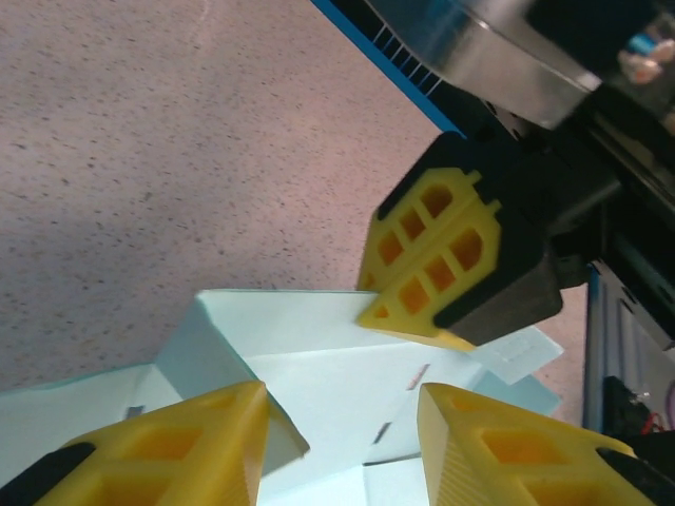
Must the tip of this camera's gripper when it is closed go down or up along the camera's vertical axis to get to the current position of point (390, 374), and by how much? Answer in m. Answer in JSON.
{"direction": "down", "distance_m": 0.023}

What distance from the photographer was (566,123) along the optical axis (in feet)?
0.339

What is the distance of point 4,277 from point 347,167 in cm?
28.6

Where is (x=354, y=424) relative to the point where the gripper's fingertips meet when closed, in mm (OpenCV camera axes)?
(8, 54, 117)

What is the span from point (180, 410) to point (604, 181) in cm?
10.4

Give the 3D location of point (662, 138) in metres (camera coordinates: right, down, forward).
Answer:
(0.071, -0.025, 0.089)

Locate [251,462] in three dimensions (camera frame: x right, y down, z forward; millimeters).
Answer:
(-17, 41, 79)

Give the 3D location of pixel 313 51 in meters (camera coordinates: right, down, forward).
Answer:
(-0.028, -0.239, 0.486)

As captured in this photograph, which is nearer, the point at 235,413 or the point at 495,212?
the point at 235,413

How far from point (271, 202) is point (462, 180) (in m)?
0.230

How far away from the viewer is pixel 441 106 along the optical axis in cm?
61.0

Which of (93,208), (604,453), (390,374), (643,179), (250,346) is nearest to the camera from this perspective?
(604,453)

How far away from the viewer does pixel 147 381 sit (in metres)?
0.121

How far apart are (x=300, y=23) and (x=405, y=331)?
1.599 ft

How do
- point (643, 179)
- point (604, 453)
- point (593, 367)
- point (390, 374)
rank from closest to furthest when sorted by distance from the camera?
point (604, 453) → point (643, 179) → point (390, 374) → point (593, 367)

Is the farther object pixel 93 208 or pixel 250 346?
pixel 93 208

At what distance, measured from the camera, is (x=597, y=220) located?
0.348 ft

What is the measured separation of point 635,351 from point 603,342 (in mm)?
77

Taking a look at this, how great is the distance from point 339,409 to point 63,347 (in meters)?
0.143

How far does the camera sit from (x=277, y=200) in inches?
13.22

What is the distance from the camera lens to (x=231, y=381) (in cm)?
10.5

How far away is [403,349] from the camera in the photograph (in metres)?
0.181

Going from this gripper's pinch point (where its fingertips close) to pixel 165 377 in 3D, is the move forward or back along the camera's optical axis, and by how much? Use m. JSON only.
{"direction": "forward", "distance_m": 0.027}

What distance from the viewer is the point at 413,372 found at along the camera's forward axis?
7.98 inches

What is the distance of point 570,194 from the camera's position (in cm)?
9.9

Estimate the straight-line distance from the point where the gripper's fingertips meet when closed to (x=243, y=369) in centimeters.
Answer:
2.7
